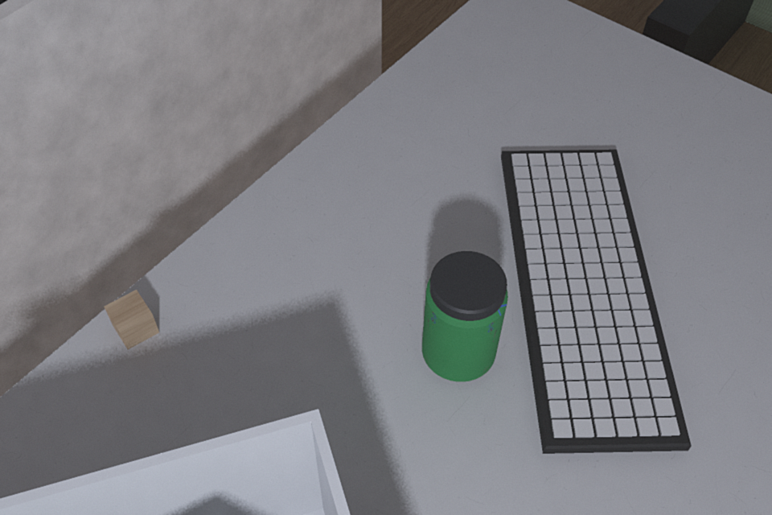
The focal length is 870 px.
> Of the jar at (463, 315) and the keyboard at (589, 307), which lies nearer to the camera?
jar
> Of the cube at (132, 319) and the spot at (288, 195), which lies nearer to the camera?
cube at (132, 319)
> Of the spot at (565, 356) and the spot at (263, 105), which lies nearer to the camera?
spot at (565, 356)
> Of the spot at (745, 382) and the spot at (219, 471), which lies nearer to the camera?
spot at (219, 471)
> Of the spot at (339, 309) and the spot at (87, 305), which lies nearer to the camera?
spot at (339, 309)
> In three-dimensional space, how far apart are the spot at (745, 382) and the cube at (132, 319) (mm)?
578
